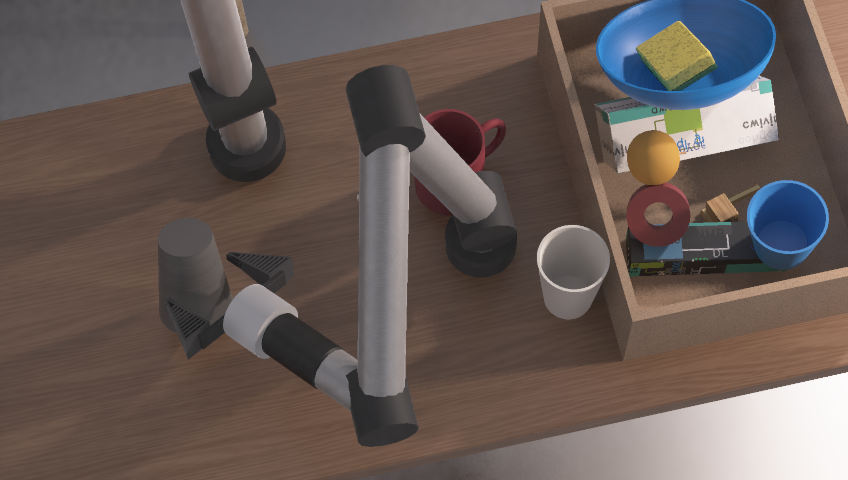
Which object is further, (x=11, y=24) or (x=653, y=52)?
(x=11, y=24)

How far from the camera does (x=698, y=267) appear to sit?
1.944 meters

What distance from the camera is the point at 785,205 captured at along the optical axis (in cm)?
191.1

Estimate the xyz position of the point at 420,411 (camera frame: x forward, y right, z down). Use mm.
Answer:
(1907, -4, 188)

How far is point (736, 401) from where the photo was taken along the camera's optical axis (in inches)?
102.95

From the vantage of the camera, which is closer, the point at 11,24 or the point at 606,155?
the point at 606,155

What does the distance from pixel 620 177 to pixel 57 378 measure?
26.75 inches

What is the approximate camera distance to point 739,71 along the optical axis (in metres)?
1.947

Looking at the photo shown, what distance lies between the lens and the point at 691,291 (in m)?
1.954

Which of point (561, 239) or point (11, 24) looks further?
point (11, 24)

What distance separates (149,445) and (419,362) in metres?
0.310

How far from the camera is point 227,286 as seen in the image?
6.222 ft

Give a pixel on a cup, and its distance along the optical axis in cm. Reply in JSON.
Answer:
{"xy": [571, 269], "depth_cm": 195.2}

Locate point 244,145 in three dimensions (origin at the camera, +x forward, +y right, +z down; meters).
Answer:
(1.979, -0.204, -0.108)

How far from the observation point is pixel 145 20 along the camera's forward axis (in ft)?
9.542

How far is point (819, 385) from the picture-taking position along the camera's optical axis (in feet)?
8.603

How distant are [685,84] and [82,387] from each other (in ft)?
2.446

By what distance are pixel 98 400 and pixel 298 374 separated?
10.68 inches
